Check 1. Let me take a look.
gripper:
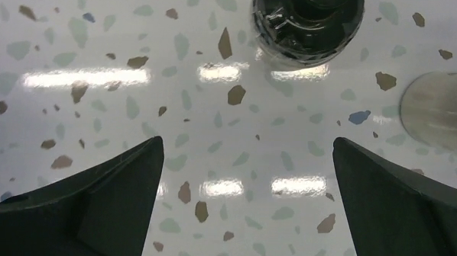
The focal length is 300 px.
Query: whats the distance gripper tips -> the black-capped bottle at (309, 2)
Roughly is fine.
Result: It's 7 cm.
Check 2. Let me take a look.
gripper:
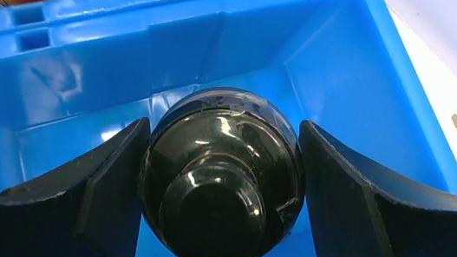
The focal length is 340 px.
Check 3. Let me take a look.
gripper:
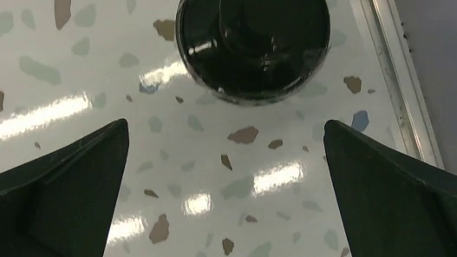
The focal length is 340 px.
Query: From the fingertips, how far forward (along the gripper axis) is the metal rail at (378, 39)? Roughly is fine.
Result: Looks like 10 cm.
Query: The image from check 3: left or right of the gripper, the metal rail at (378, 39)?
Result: The answer is right.
